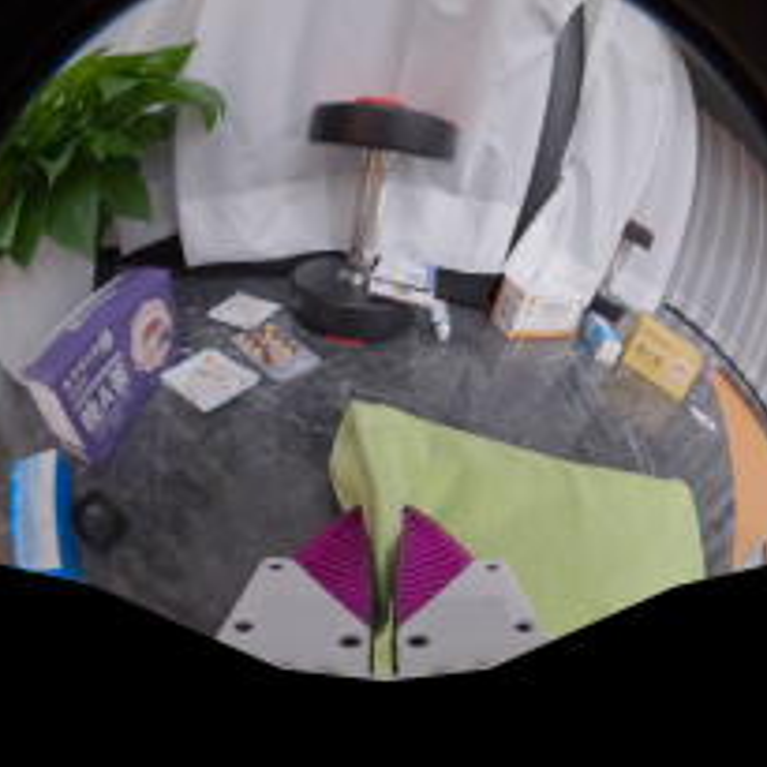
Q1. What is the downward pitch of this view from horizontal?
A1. 40°

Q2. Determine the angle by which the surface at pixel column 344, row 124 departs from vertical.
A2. 3°

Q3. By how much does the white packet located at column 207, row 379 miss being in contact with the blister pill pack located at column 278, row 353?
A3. 1.7 cm

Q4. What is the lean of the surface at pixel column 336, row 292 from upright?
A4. 85°

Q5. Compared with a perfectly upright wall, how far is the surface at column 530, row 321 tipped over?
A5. 4°

